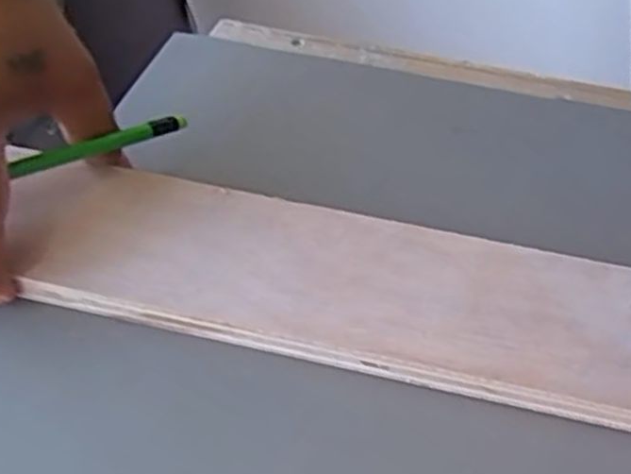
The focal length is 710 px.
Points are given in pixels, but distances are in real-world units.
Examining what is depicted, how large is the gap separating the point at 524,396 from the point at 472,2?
0.720 meters

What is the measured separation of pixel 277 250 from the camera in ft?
1.095

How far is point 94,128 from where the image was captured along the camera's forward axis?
0.371 meters

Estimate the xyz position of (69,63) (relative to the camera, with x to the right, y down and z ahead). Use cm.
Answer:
(-10.1, -7.3, 35.3)

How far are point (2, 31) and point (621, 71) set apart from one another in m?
0.701

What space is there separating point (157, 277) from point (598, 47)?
686mm

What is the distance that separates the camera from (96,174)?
38.2 centimetres

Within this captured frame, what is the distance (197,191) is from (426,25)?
0.650m

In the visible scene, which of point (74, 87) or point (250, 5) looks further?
point (250, 5)

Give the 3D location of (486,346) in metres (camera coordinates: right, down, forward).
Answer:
(0.070, 0.045, 0.284)

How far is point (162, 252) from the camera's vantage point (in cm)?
34.4

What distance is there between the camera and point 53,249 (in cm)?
35.7

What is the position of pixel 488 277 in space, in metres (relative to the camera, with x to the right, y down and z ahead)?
(0.076, 0.017, 0.305)

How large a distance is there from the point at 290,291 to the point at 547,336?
0.112 metres

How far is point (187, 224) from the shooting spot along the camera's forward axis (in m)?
0.354

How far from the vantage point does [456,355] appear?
28.4 cm

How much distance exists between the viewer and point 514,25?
2.862ft

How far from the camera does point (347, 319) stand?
0.304 meters

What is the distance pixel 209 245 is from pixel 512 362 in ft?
0.480
